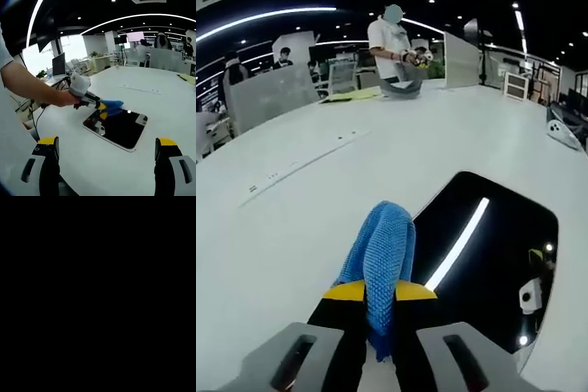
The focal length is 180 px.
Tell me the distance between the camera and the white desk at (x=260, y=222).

18.4 cm.

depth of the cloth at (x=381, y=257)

10.4 cm.

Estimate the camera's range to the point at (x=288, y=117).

59.3 cm.

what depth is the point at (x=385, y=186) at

22.6 cm.

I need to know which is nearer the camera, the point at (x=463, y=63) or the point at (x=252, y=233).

The point at (x=252, y=233).

